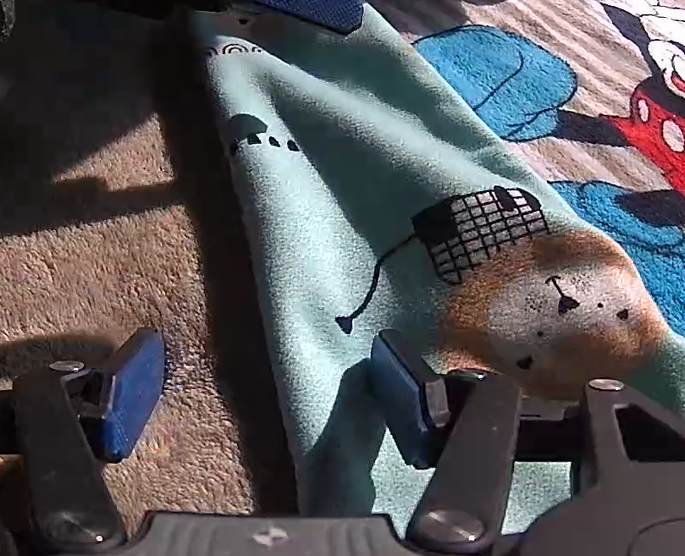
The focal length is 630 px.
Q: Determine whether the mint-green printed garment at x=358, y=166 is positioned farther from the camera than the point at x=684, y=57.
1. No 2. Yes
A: 1
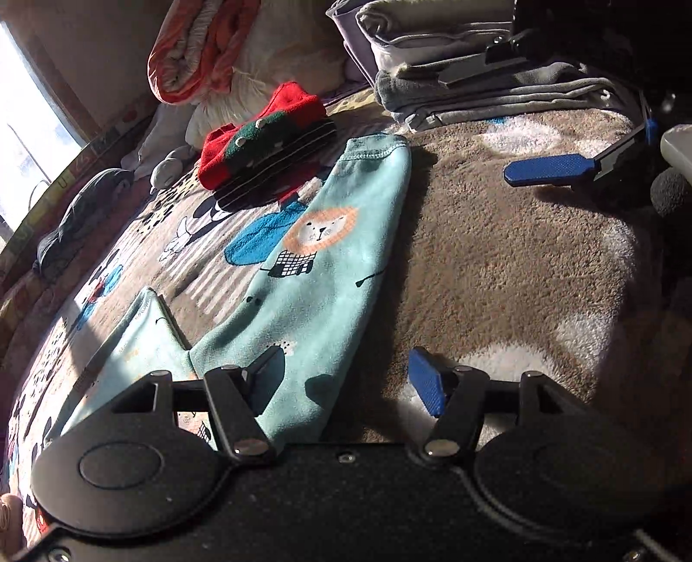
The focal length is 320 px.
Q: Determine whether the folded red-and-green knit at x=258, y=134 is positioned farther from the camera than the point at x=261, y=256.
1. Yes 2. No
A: 1
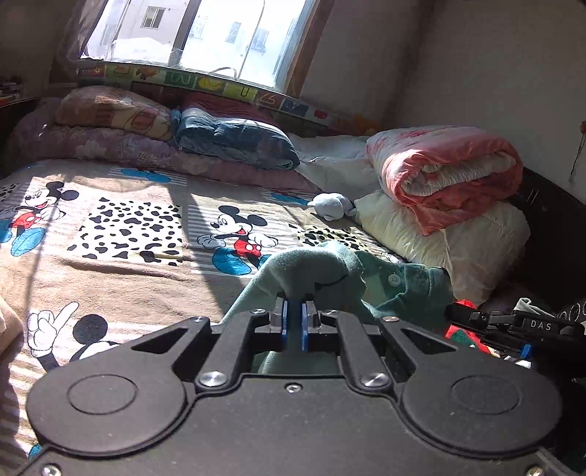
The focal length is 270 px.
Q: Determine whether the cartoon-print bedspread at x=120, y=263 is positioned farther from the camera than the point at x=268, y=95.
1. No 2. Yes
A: 1
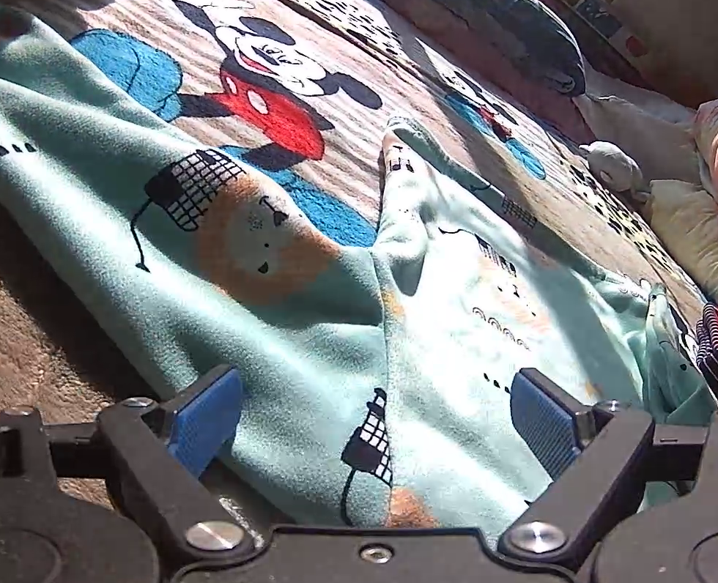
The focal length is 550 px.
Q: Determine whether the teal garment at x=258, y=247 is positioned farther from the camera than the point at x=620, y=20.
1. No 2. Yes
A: 1
